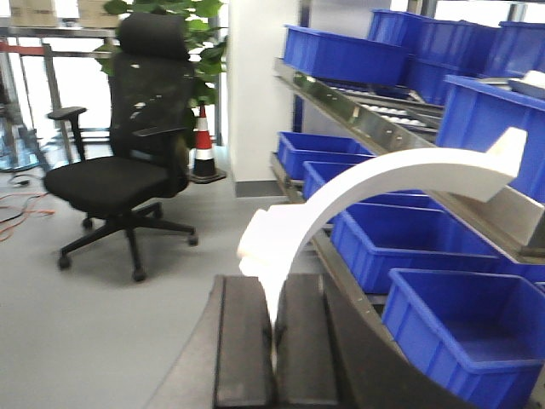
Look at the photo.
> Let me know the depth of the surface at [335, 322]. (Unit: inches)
About 3.6 in.
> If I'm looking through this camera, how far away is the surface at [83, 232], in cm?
Roughly 223.5 cm from the viewpoint.
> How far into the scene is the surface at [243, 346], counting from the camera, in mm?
Roughly 83 mm.
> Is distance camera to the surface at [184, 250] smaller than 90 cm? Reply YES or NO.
NO
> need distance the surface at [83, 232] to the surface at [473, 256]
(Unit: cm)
Just about 185.7 cm.
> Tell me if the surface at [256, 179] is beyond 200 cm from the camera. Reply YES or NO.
YES
